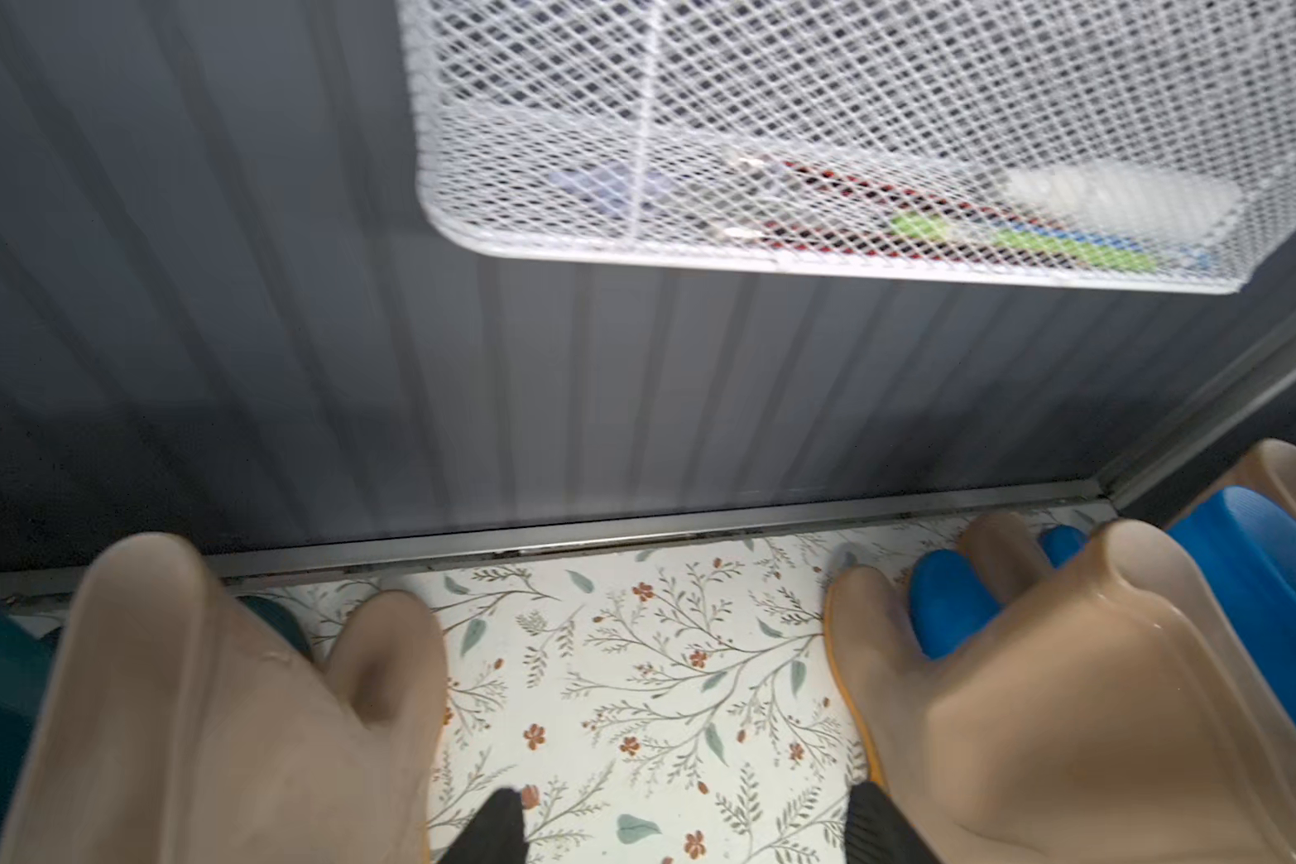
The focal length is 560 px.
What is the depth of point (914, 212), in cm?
23.5
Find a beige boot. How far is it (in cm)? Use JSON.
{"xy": [1097, 746], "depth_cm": 29.5}
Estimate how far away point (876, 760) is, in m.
0.448
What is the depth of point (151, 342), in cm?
32.0
